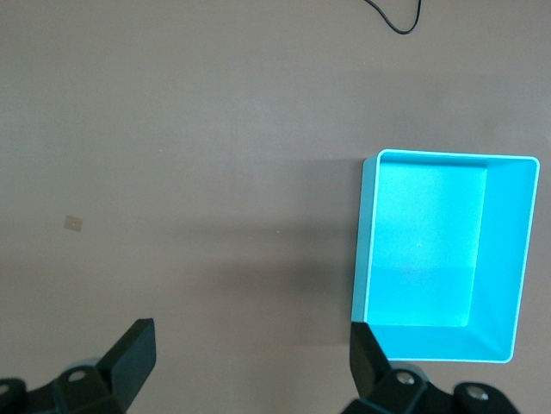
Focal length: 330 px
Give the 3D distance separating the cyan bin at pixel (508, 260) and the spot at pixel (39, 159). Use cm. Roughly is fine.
78 centimetres

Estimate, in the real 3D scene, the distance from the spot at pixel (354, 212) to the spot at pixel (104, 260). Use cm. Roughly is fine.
44 centimetres

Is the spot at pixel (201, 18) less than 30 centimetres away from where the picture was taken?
No

